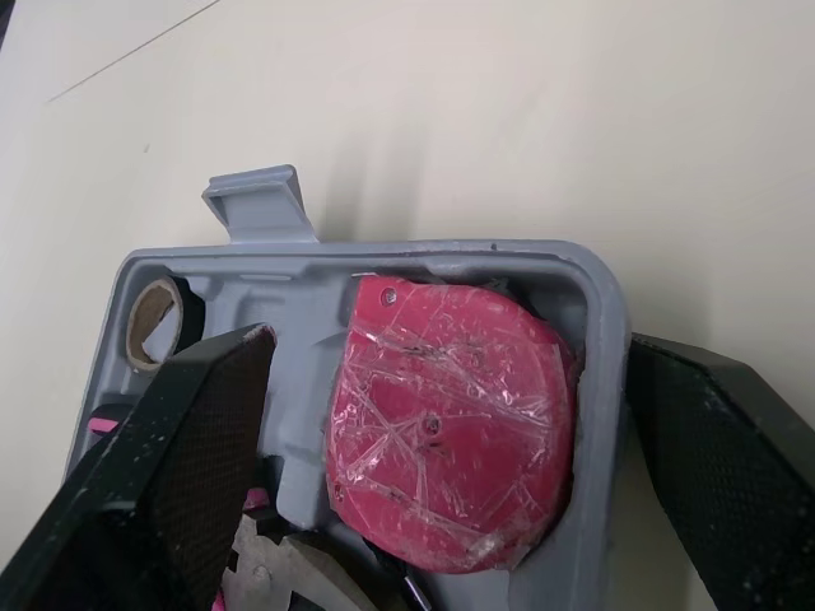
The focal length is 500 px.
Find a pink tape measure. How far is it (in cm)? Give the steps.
Position in the image: (446, 421)
Edges: (425, 569), (477, 288)
Apparent span = √((477 - 425)² + (569 - 288)²) = 286 px
Actual span ≈ 5.6 cm
Distance = focal length · actual span / apparent span = 500 · 5.6 / 286 = 9.8 cm
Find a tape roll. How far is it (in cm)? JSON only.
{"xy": [157, 320], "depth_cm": 19.9}
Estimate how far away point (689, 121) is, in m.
0.107
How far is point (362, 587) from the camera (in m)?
0.113
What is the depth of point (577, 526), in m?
0.085
